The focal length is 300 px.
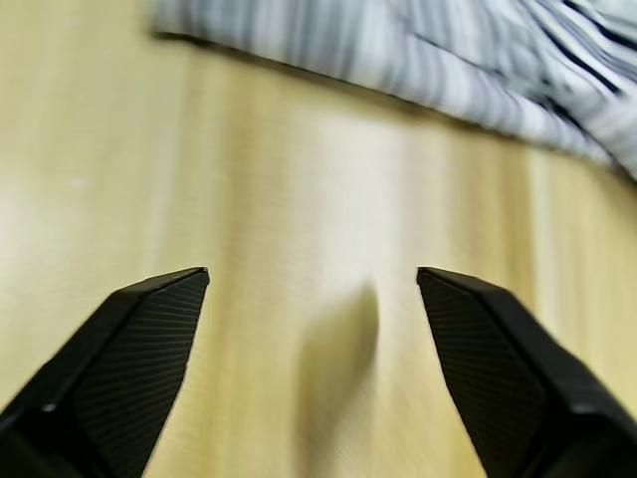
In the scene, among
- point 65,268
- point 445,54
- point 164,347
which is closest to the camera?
point 164,347

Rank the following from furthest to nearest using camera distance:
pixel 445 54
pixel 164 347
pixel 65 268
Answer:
pixel 445 54, pixel 65 268, pixel 164 347

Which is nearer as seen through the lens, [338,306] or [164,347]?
[164,347]

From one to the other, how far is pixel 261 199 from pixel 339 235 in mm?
37

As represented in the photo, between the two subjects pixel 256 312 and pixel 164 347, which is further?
pixel 256 312

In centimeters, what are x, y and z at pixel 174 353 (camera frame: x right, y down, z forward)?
(-3.8, 2.6, 8.1)

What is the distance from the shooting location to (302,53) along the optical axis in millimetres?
134

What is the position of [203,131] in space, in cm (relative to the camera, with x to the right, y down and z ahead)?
(-4.8, -5.2, 12.7)

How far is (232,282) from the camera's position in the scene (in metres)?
0.120

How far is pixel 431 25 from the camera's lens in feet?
0.489

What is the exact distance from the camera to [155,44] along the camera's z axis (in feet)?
0.420

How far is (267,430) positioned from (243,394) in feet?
0.051

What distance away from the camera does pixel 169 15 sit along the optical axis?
123 mm

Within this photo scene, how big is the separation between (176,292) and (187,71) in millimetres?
104

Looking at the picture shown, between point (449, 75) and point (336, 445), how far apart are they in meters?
0.174

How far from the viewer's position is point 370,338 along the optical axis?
0.410 feet

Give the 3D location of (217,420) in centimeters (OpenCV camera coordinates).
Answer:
(-3.6, 5.9, 10.9)

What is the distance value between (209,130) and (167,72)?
3.0 cm

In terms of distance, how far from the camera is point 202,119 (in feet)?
0.420

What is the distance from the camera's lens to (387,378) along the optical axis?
0.122 m

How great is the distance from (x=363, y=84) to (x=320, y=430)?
0.498 ft

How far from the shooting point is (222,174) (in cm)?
12.7

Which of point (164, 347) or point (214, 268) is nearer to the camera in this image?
point (164, 347)
